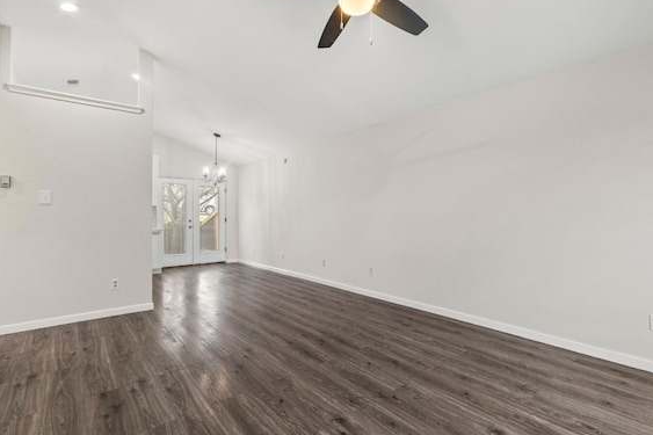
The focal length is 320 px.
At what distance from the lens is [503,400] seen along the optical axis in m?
2.05

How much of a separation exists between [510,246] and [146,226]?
4319 millimetres

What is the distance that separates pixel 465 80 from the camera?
3.35 meters

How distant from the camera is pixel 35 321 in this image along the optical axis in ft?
11.3

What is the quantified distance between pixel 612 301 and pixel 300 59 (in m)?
3.83

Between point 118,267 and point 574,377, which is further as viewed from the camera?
point 118,267

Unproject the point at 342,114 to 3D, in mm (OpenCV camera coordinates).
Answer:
(244, -1520, 4666)

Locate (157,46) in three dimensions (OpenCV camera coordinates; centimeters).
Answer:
(-207, -209, 392)

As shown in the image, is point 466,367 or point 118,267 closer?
point 466,367

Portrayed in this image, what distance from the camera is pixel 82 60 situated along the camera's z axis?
438cm

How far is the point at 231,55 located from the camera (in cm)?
380

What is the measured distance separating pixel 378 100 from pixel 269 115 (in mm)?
1958

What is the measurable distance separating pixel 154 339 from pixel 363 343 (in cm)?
203

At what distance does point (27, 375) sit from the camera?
242cm

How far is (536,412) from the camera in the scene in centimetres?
193

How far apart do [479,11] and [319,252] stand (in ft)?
13.9

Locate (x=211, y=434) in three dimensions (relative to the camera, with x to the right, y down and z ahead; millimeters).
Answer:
(-626, 1186, 1737)

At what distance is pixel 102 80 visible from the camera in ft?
16.6

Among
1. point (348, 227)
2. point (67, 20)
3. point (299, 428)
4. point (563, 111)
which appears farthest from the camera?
point (348, 227)

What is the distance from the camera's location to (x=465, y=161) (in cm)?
364

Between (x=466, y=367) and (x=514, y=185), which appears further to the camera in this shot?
(x=514, y=185)

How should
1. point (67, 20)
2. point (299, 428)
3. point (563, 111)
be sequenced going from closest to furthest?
point (299, 428)
point (563, 111)
point (67, 20)

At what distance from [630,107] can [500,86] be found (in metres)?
1.11
